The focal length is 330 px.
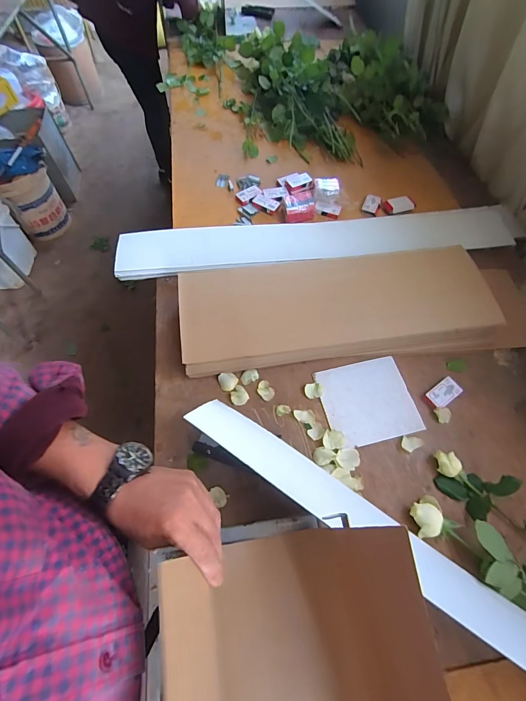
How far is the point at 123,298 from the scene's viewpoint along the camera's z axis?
1532 millimetres

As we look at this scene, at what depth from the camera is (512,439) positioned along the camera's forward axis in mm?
622

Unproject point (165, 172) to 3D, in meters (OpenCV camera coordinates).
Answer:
(-0.549, -1.001, 1.765)

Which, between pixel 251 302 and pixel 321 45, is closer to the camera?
pixel 251 302

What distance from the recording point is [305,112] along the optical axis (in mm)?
978

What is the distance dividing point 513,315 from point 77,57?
2.608m

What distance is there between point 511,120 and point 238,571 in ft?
3.832

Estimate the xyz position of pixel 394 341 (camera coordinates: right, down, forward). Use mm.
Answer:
(258, -21, 651)

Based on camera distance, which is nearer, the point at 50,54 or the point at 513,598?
the point at 513,598

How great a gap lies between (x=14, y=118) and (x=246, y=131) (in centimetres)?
138.0

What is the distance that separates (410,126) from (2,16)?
164.0 cm

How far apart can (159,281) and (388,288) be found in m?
0.516

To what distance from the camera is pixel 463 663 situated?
0.489 meters

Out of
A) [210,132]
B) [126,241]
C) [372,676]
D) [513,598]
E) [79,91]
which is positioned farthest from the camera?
[79,91]

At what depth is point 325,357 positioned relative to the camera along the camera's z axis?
0.674 metres

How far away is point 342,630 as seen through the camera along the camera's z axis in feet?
1.471

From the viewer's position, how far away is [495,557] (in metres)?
0.499

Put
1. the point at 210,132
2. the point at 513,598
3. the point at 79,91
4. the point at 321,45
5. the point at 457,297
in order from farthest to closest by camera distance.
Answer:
the point at 79,91
the point at 321,45
the point at 210,132
the point at 457,297
the point at 513,598

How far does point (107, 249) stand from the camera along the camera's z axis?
164.6 centimetres

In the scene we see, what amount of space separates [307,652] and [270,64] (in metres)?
1.436

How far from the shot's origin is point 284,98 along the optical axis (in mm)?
1028

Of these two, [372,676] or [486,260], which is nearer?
[372,676]

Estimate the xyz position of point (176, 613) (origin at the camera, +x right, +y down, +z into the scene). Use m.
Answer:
(-0.120, 0.360, 0.479)
